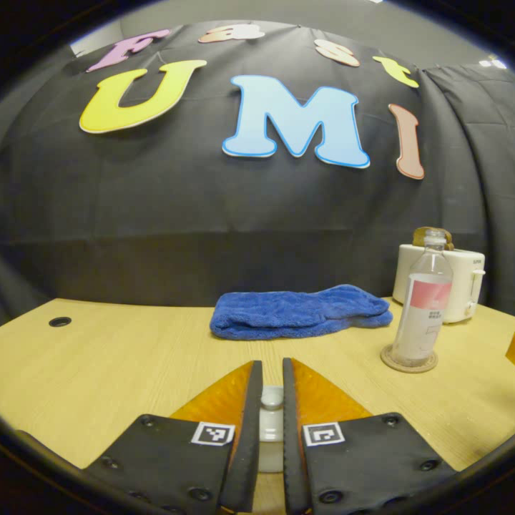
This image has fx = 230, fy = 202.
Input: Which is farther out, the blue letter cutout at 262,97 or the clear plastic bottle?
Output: the blue letter cutout
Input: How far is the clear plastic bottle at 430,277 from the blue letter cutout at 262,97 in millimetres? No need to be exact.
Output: 593 millimeters
